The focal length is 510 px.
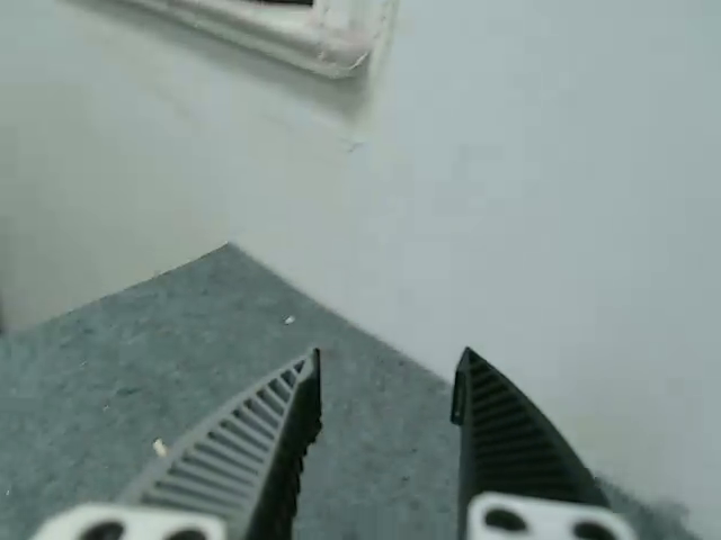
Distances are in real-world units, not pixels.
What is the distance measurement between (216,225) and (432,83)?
0.310 metres

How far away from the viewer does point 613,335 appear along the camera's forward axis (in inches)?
15.25

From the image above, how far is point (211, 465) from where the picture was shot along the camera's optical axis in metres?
0.085

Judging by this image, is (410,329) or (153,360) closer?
(153,360)

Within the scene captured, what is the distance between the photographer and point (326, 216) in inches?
19.27

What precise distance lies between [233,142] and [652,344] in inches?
16.33

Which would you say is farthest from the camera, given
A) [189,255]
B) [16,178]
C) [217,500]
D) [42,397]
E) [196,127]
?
[16,178]

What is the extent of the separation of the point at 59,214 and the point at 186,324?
46.7cm

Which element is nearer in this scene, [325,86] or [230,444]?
[230,444]

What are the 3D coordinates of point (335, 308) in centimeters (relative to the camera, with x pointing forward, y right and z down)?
(52.8, -2.7, 3.8)

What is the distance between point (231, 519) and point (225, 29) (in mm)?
458

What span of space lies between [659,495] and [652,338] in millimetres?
146

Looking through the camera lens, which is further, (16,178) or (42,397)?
(16,178)

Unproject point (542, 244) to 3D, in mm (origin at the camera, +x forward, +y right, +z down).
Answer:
(387, 137, -21)

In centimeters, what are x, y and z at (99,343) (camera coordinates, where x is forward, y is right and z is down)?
(41.1, -21.1, 5.8)

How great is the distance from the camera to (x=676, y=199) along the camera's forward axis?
329mm

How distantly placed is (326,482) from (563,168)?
0.277 m

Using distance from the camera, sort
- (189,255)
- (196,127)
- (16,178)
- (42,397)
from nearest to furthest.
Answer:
(42,397)
(196,127)
(189,255)
(16,178)

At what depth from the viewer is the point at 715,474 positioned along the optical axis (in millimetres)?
387

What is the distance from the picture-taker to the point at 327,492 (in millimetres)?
355

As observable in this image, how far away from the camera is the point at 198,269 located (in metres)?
0.511

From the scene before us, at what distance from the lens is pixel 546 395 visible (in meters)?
0.440

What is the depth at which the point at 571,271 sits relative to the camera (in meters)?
0.384
